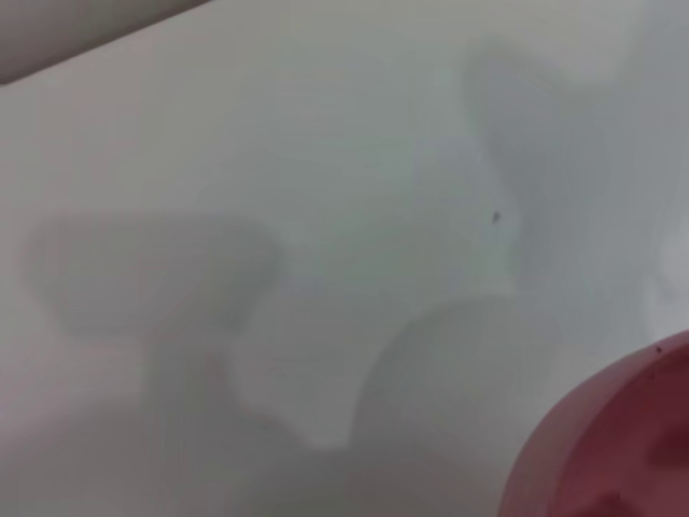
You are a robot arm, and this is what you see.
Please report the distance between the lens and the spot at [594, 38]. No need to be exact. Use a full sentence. Along the camera's viewing axis, the spot at [594, 38] is 36 centimetres out.
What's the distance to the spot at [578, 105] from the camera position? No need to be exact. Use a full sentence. The spot at [578, 105] appears at a camera distance of 34 centimetres.
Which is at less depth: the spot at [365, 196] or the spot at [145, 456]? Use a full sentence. The spot at [365, 196] and the spot at [145, 456] differ in depth, and the closer of them is the spot at [145, 456].
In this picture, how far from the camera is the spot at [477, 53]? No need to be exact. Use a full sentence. Looking through the camera, the spot at [477, 53] is about 34 centimetres away.
